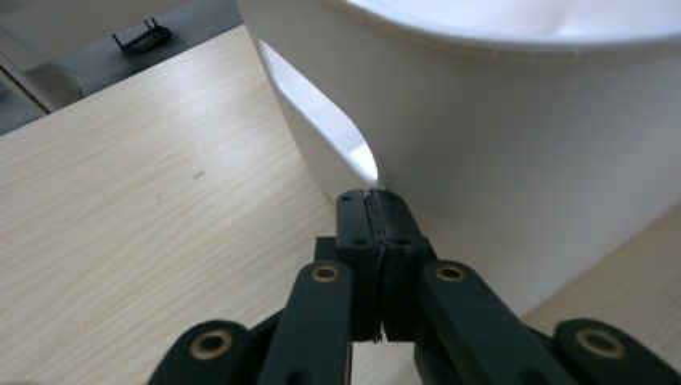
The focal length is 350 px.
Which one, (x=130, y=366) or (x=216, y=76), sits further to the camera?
(x=216, y=76)

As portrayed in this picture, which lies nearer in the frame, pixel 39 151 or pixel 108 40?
pixel 39 151

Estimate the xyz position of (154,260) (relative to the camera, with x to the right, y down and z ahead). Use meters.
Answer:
(-0.118, 0.043, 0.221)

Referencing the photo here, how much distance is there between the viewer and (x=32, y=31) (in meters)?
1.21

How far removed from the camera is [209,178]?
258 millimetres

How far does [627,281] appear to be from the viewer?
0.17m

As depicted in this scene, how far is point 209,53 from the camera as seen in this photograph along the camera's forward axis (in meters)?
0.38

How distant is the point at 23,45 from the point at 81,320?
1.50 meters

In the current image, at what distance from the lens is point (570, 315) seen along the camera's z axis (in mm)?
162

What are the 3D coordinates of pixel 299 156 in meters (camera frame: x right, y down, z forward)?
(-0.030, -0.027, 0.256)

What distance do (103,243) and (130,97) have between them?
182 mm

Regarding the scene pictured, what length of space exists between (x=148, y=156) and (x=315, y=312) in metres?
0.28

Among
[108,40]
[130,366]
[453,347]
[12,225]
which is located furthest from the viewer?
[108,40]

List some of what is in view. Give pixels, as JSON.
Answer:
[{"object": "slot-shaped handle cut-out", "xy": [322, 116]}]

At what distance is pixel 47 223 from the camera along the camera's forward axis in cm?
25.9

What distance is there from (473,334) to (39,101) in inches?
67.89

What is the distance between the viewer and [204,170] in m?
0.26

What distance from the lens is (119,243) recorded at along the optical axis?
0.23 m
